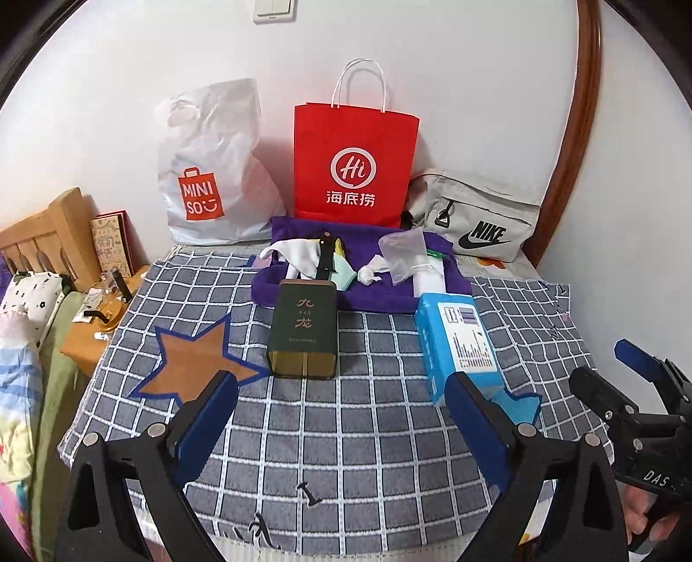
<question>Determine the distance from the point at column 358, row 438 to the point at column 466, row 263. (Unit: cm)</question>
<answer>44.9 centimetres</answer>
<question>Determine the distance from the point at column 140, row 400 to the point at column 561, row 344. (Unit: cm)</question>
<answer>70.7 centimetres</answer>
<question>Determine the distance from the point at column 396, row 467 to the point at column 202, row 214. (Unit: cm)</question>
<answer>49.4 centimetres</answer>
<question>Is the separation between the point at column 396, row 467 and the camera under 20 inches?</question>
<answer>yes</answer>
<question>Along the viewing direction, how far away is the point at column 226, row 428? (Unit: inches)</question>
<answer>9.8 inches</answer>
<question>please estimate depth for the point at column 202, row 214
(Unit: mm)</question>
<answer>428 millimetres</answer>
